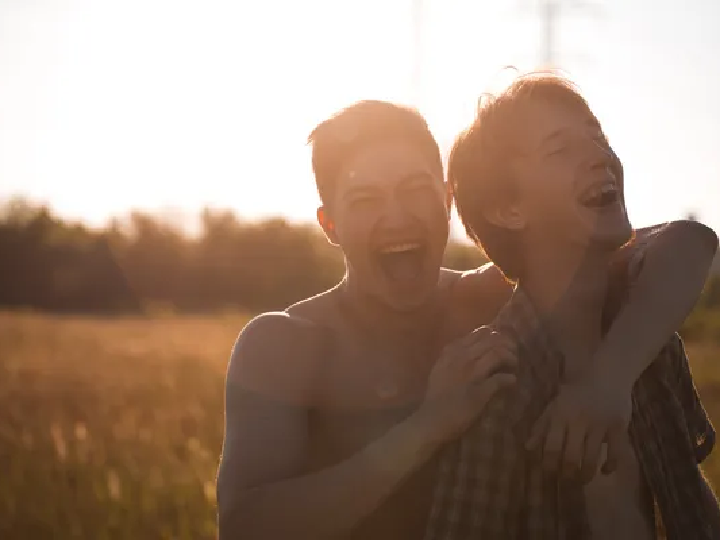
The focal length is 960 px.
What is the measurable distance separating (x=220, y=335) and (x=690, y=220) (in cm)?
1898

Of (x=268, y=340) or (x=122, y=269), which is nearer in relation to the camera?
(x=268, y=340)

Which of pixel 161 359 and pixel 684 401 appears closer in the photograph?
pixel 684 401

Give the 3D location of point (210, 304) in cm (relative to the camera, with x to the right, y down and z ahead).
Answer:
(-690, 159, 4445)

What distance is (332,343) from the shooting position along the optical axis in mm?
3131

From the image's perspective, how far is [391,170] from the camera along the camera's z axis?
3060mm

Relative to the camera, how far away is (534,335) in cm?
269

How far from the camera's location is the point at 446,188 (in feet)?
10.4

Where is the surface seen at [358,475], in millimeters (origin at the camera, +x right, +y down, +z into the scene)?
(-4, 546, 2555)

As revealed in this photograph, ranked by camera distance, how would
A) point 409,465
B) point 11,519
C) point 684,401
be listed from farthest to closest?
point 11,519 > point 684,401 > point 409,465

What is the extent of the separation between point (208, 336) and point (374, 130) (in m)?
18.4

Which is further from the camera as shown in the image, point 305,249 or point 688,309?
point 305,249

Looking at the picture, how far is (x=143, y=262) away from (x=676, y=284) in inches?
1759

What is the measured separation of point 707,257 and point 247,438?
1406 mm

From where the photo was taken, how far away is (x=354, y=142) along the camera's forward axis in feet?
10.5

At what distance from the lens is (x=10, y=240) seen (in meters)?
44.0

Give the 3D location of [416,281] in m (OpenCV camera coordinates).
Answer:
(0.18, 0.04, 3.08)

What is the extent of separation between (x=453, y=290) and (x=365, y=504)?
965 mm

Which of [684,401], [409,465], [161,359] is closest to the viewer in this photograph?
[409,465]

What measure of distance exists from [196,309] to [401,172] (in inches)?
1634

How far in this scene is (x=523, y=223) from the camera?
9.37 feet

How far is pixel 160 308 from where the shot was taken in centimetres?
4037

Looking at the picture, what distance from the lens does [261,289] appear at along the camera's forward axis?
43.9 meters
